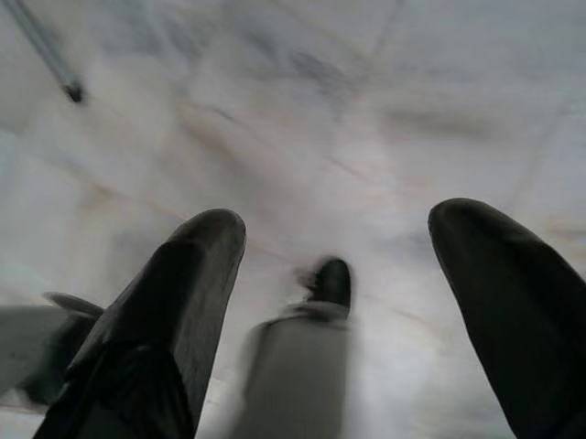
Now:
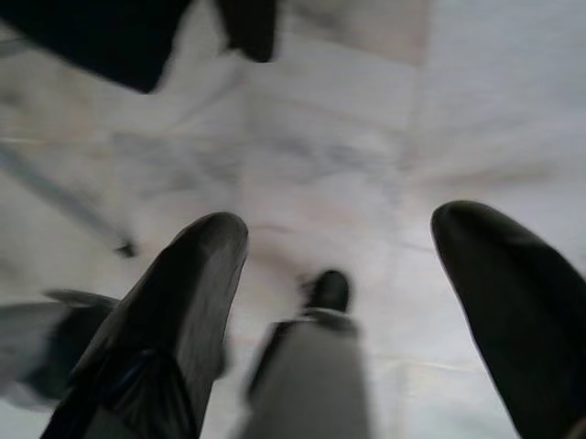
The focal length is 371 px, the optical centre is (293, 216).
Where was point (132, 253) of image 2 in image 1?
[81, 99]
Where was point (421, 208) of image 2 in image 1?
[360, 133]
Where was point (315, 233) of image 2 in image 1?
[255, 127]
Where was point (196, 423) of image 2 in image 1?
on the gripper
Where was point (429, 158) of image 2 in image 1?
[382, 88]
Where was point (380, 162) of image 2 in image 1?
[336, 78]
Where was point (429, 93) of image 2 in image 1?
[402, 28]
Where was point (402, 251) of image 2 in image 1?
[329, 166]
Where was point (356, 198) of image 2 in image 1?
[303, 105]
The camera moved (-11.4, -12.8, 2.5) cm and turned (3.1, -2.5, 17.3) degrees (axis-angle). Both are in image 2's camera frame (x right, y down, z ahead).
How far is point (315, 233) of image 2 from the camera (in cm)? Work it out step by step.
Match in image 1: (255, 127)
Lens distortion: small
Corrected for the turn = (255, 127) rotated by (-3.1, 2.5, -17.3) degrees = (250, 161)
Parallax in y = 161 − 233 = -72 px
Pixels from centre = 161 − 216 = -55 px
Depth = (focal length × move down − pixels from centre × move ahead) / parallax = (371 × (-12.8) − (-55) × 2.5) / (-72) = (-4748.8 − (-137.5)) / (-72) = -4611.3 / (-72) = 64.0 cm
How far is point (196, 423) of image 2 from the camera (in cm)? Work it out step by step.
Match in image 1: it moves with the camera, so can't triangulate
Depth by eye ≈ 7.3 cm
